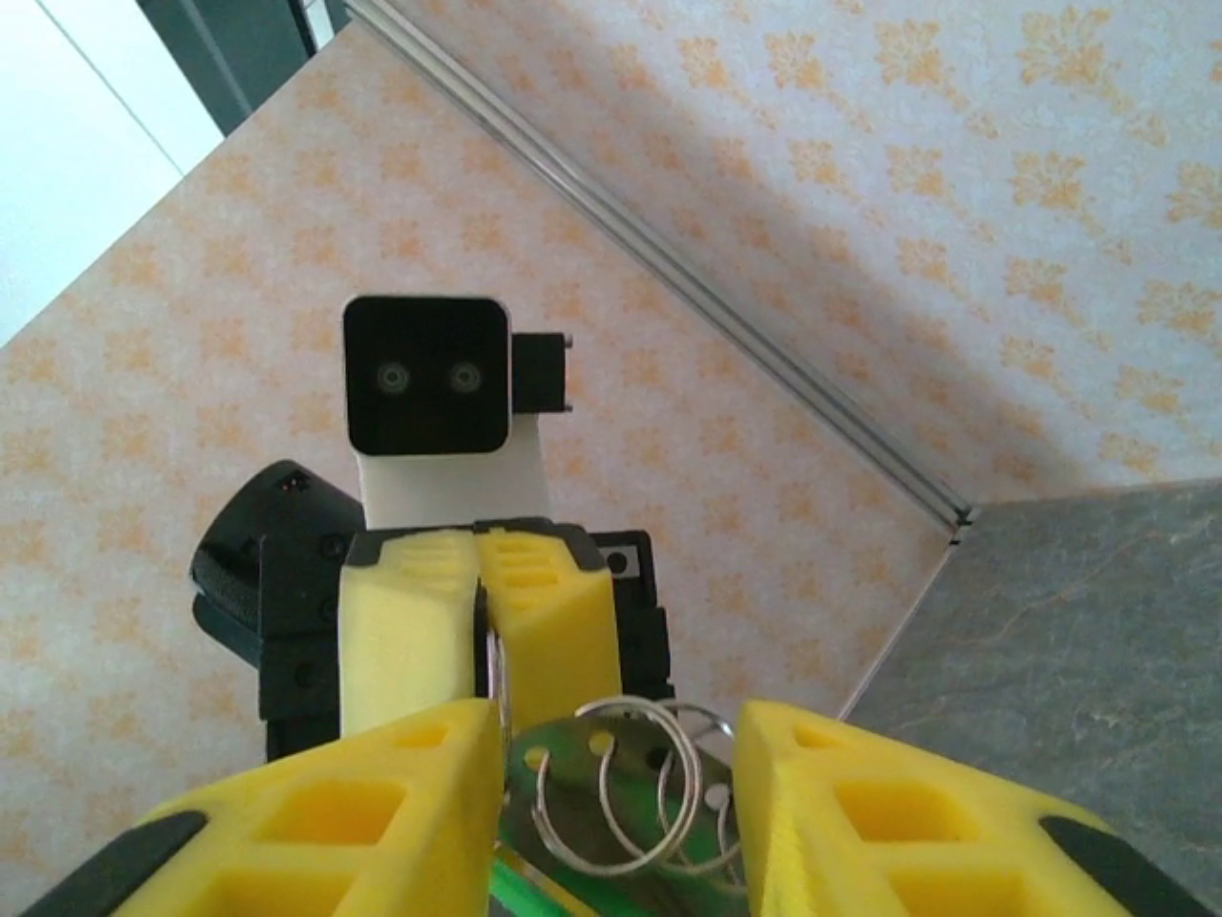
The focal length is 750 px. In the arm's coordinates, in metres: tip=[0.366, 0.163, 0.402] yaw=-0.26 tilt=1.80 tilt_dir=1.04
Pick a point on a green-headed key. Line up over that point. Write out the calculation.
Green-headed key: pixel (575, 767)
Going straight down, the gripper lands at: (703, 802)
Gap right in the picture: about -0.011 m
Gap up in the picture: about 0.007 m
Picture right, in the arm's axes = (cos(yaw), sin(yaw)) = (cos(-0.26), sin(-0.26)) = (0.966, -0.257)
Picture up, in the arm's axes = (-sin(yaw), cos(yaw)) = (0.257, 0.966)
Move = gap right * picture right + gap up * picture up = -0.011 * (0.966, -0.257) + 0.007 * (0.257, 0.966) = (-0.009, 0.010) m
New position = tip + move = (0.366, 0.163) + (-0.009, 0.010) = (0.357, 0.173) m
Length of the move = sqrt((-0.009)^2 + 0.010^2) = 0.013 m
Lined up before the move (within 0.02 m)? 0.013 < 0.02, so yes
